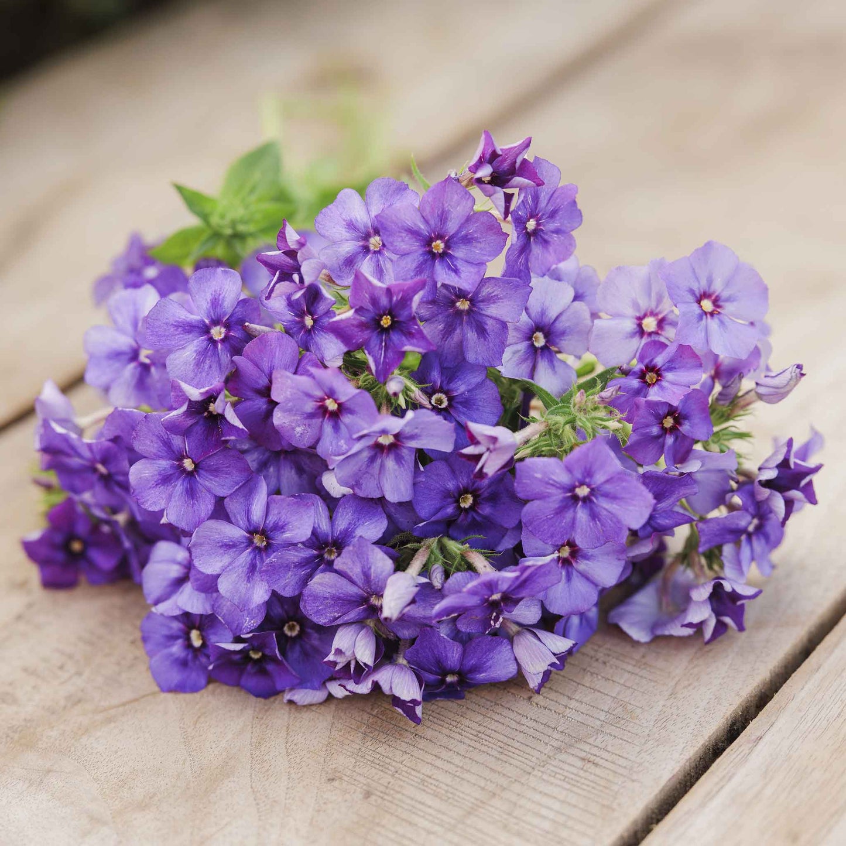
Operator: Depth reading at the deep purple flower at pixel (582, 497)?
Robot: 29.2 centimetres
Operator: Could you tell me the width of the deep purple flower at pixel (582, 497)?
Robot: 2.4 centimetres
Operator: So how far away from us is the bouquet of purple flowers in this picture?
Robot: 29.0 centimetres
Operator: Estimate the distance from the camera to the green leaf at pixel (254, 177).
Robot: 39.5 centimetres
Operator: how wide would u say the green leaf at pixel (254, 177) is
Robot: 1.3 centimetres
